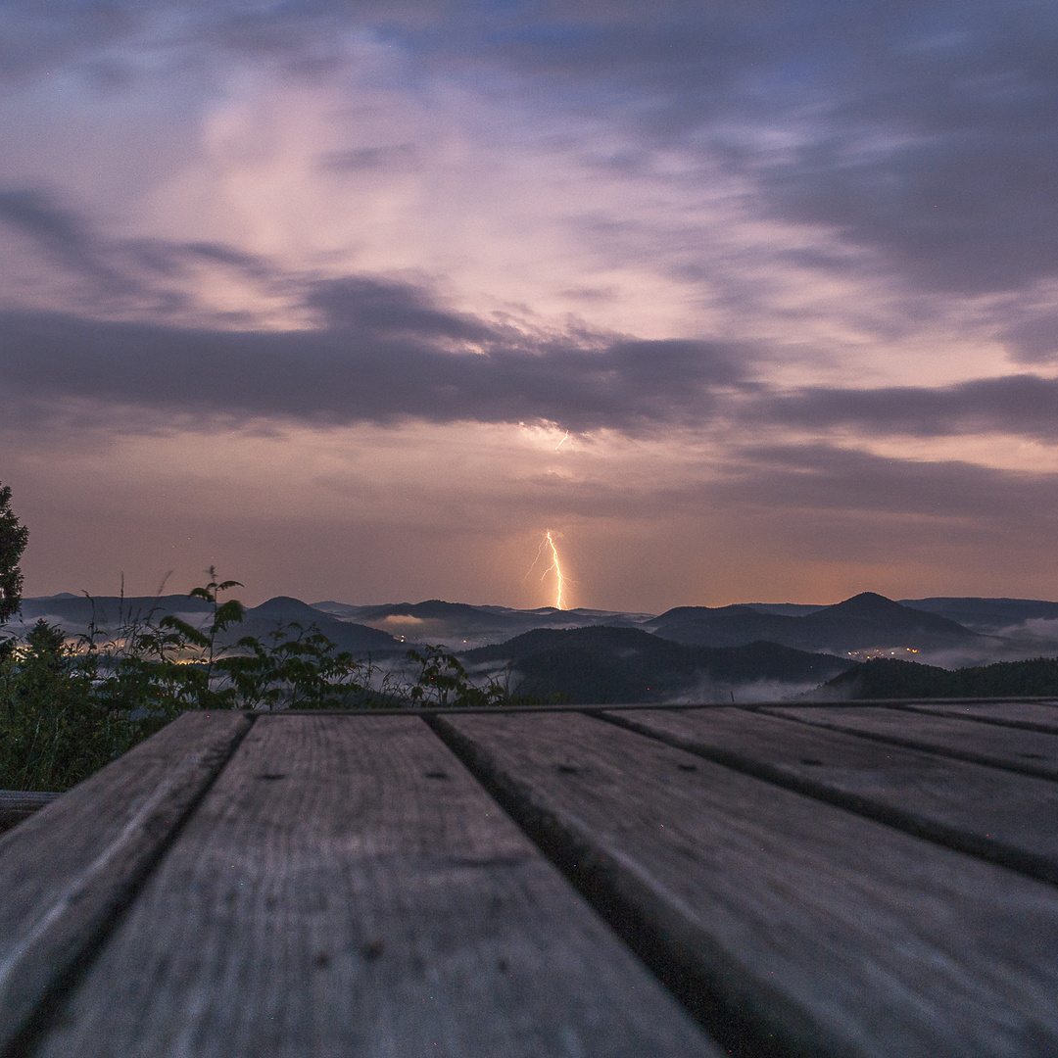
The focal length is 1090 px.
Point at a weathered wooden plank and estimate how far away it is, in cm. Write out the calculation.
Pixel: (361, 919)
Edges: (135, 908), (677, 1004)
Apparent span = sqrt((677 - 135)^2 + (1004 - 908)^2) = 550 px
True span: about 14.5 cm
Distance = focal length * true span / apparent span = 1090 * 14.5 / 550 = 28.7 cm
